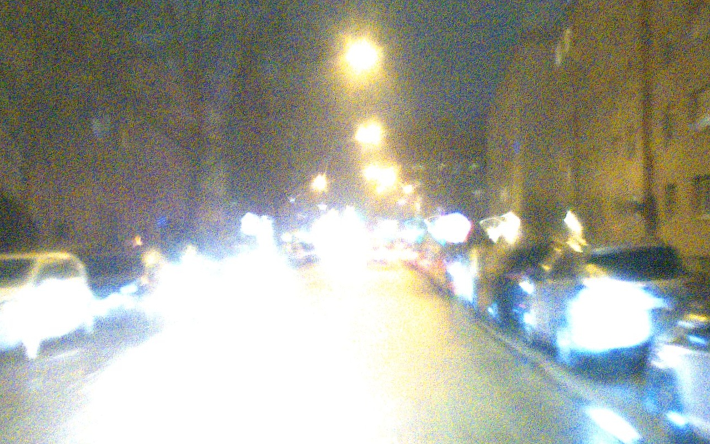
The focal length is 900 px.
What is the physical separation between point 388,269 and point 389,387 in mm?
44083

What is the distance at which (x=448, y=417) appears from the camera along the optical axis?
808 cm

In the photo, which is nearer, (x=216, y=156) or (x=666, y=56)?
(x=666, y=56)

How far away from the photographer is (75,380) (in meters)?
9.86

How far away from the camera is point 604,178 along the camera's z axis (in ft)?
152

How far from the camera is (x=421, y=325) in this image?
1795cm

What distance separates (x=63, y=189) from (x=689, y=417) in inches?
2033

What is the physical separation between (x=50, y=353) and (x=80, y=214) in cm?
4582

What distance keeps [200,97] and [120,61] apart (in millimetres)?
25514

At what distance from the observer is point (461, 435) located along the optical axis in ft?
23.8

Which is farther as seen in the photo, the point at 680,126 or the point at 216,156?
the point at 216,156

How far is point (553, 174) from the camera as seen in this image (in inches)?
2517

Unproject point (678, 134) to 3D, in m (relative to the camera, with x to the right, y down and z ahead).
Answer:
(11.69, -3.04, 32.03)

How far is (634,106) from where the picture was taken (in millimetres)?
38923

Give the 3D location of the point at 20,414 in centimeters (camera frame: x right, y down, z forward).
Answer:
(-293, 161, 797)

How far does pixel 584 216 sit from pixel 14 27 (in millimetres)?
25039

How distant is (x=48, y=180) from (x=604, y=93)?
3033 cm

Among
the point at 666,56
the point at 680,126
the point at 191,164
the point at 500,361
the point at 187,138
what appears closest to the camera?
the point at 500,361

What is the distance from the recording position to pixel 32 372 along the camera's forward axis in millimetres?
10646

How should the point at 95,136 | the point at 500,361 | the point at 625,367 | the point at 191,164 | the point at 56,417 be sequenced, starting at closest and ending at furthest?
the point at 56,417, the point at 625,367, the point at 500,361, the point at 95,136, the point at 191,164

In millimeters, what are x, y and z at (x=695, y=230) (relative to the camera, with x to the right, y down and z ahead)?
(11557, 286, 29884)

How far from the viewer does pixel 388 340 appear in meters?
14.8

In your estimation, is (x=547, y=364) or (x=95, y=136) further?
(x=95, y=136)
